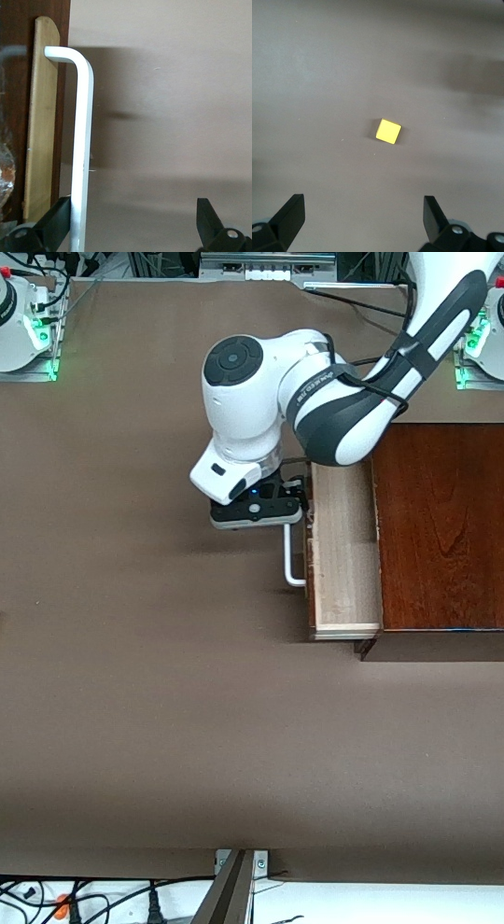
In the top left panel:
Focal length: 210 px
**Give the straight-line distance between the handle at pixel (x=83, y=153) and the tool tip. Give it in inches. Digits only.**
2.3

